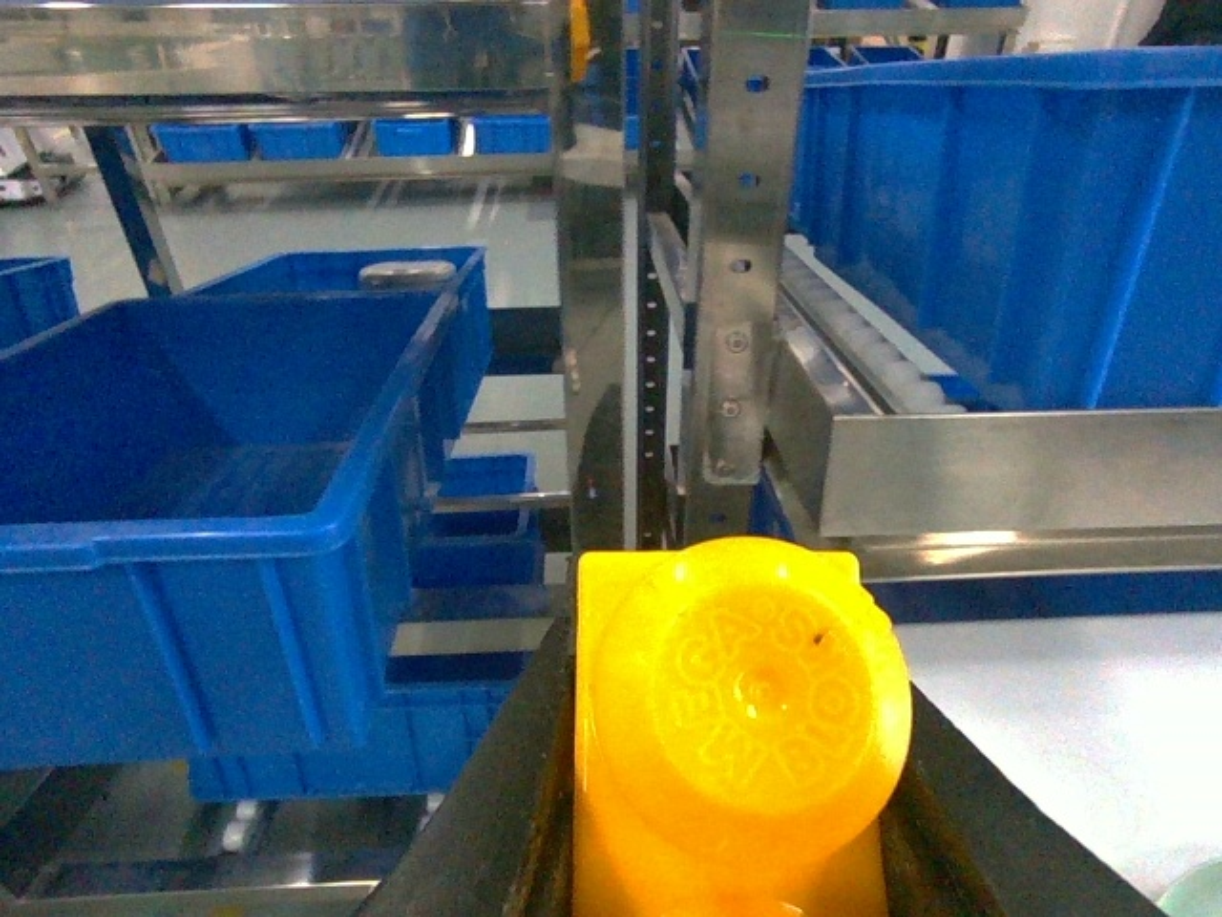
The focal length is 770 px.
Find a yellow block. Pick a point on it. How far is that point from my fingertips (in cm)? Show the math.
Where the fingertips would meet: pixel (695, 649), depth: about 10.0 cm
Yellow block: pixel (745, 698), depth: about 6.8 cm
Ahead = object depth - fingertip depth = 6.8 - 10.0 = -3.2 cm
Right of the fingertips: about 0.2 cm
Down from the fingertips: about -0.3 cm
Straight-line distance = sqrt(ahead^2 + right^2 + down^2) = sqrt((-3.2)^2 + 0.2^2 + (-0.3)^2) = 3.2 cm
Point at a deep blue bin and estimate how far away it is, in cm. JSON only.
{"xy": [214, 478], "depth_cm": 79.9}
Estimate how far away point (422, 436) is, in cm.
66.1
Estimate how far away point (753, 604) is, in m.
0.070
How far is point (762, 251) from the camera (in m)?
0.463
